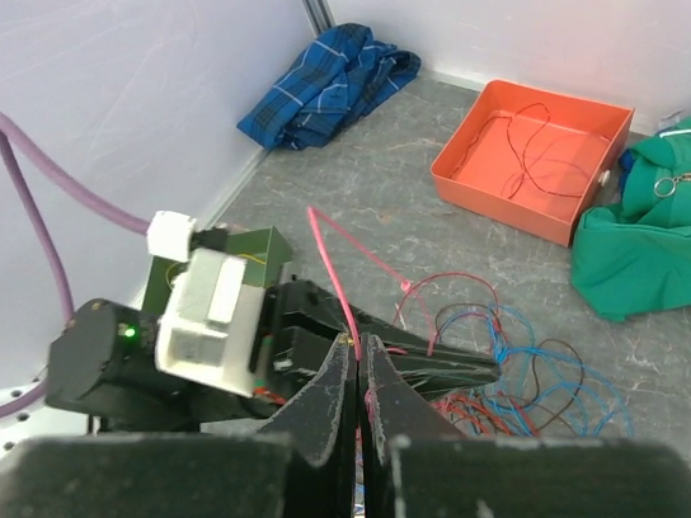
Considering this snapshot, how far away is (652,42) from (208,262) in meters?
0.62

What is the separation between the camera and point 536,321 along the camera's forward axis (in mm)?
578

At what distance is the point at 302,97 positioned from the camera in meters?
0.81

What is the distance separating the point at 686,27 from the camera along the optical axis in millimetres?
545

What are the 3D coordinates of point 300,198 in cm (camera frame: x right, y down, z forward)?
(-7.0, -9.4, 78.8)

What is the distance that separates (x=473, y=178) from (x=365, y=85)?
0.25 metres

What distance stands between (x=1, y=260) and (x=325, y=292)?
59.9cm

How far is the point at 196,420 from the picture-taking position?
0.31 metres

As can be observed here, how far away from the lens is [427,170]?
0.74 m

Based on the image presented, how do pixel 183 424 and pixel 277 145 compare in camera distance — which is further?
pixel 277 145

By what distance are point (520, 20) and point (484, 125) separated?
0.14 m

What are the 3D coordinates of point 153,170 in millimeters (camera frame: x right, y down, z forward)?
(-299, -137, 789)

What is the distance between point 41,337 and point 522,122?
2.578 feet

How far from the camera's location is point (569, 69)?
0.69m

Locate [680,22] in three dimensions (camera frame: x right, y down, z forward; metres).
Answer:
(0.376, -0.266, 0.546)

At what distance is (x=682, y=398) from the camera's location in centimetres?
49.1

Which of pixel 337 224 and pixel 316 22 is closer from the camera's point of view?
pixel 337 224

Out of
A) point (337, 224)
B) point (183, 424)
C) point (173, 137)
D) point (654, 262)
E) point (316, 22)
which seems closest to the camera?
point (183, 424)

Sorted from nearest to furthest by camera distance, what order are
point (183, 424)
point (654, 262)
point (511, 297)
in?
point (183, 424), point (654, 262), point (511, 297)

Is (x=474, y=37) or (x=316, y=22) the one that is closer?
(x=474, y=37)

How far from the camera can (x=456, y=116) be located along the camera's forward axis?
771 millimetres

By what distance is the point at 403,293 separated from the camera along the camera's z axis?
25.63 inches

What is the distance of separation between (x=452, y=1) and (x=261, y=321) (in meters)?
0.65
